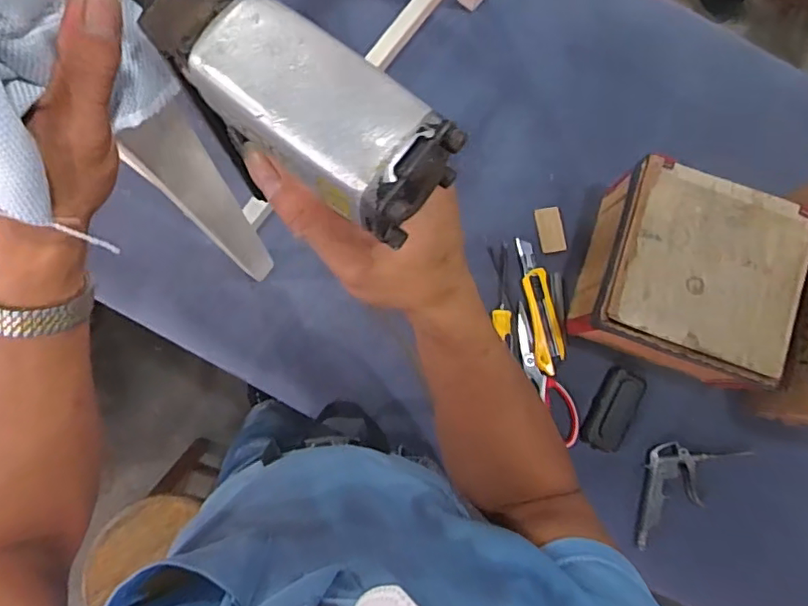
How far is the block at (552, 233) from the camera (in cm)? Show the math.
Edges: (545, 207), (555, 253)
Real span ≈ 6.3 cm
Span in pixels = √((555 - 545)² + (253 - 207)²) = 47 px
Focal length ≈ 570 px
Depth = focal length × real span / span in pixels = 570 × 6.3 / 47 = 76.4 cm
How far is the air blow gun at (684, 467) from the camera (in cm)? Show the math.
Edges: (736, 451), (641, 550)
Real span ≈ 17.5 cm
Span in pixels = √((736 - 641)² + (550 - 451)²) = 137 px
Depth = focal length × real span / span in pixels = 570 × 17.5 / 137 = 72.8 cm
